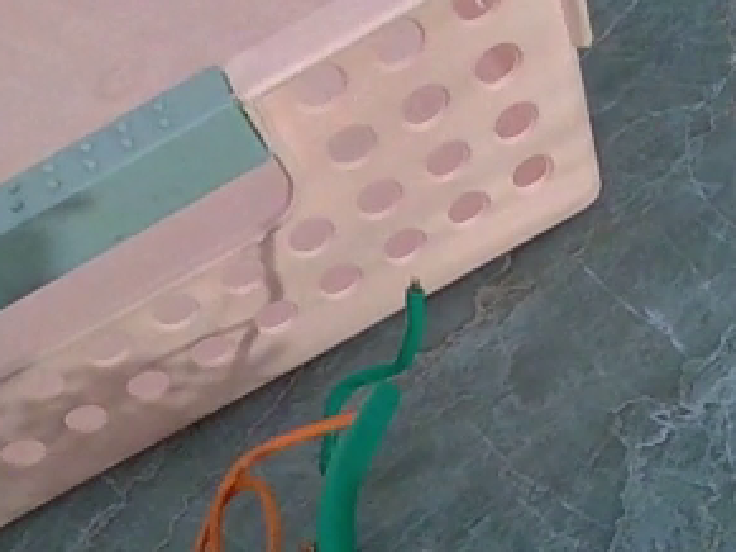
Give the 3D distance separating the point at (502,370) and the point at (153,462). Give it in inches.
3.1
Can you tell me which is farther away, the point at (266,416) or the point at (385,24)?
point at (266,416)
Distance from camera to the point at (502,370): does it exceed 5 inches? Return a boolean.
true
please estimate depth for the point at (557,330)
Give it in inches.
7.9
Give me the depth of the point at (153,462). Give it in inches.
8.6
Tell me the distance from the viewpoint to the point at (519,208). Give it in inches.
8.0
